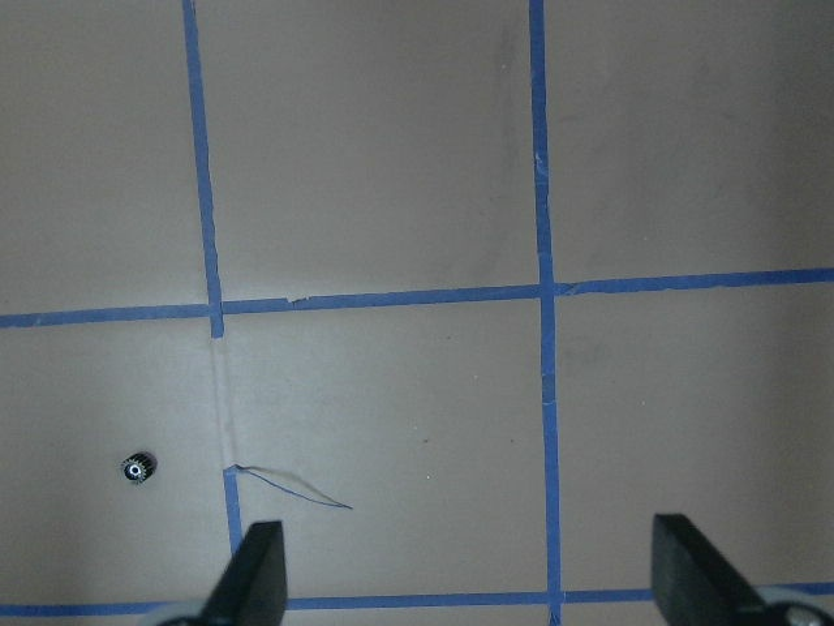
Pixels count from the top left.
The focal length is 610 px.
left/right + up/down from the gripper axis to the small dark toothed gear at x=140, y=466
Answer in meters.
left: 0.227 m, then down: 0.093 m

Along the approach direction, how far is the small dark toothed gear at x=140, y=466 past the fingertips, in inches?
11.6 in

